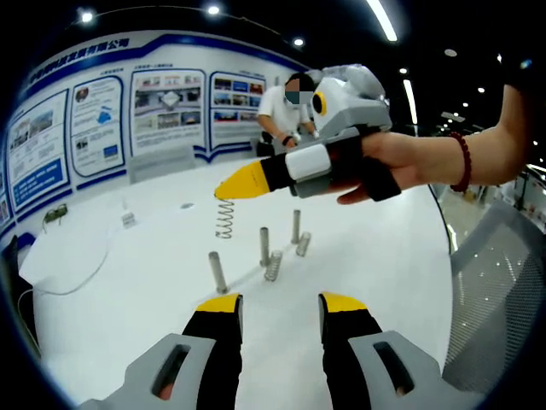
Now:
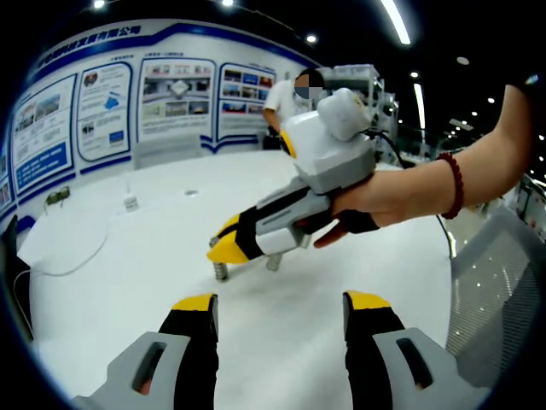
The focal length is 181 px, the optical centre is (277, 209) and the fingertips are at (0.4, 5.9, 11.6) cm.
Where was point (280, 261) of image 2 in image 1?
[278, 269]
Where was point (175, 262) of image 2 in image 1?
[176, 277]
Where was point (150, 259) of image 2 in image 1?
[152, 274]
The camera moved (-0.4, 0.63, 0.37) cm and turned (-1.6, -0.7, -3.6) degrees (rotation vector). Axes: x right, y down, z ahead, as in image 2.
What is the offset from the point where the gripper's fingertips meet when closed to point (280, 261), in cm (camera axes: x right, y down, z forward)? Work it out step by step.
In image 1: (278, 269)
Lens distortion: small
Corrected for the turn = (278, 269) rotated by (1.6, 0.7, 3.6) degrees = (277, 263)
Parallax in x = 277 - 280 = -3 px, too small to triangulate
Depth by eye: about 24.3 cm
Right of the camera: about 0.5 cm
Down from the camera: about 7.1 cm
Offset = (right, down, depth) - fingertips = (0.5, 7.1, 24.3) - (0.4, 5.9, 11.6) = (0.1, 1.2, 12.7) cm
Would the fingertips close on that exact spot? no
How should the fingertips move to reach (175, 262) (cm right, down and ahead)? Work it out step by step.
In image 1: (176, 277)
Lens distortion: too large to triangulate
Depth by eye: about 21.7 cm
Right of the camera: about -14.3 cm
Down from the camera: about 7.4 cm
Offset = (right, down, depth) - fingertips = (-14.3, 7.4, 21.7) - (0.4, 5.9, 11.6) = (-14.7, 1.5, 10.1) cm
Would the fingertips close on that exact spot? no
